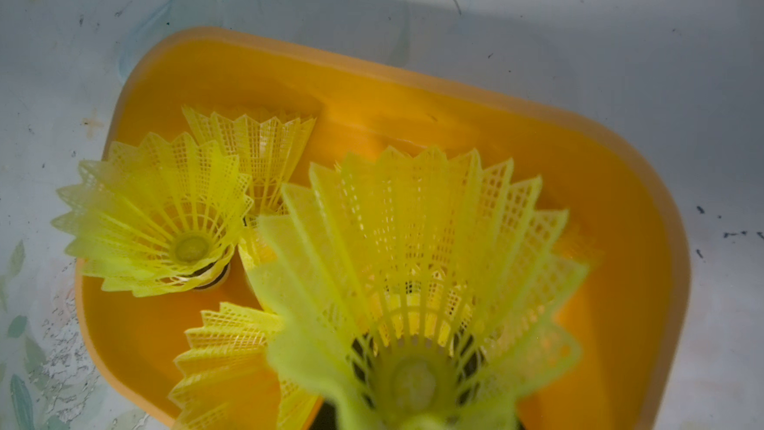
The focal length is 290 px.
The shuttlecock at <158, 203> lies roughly five inches from the fingertips.
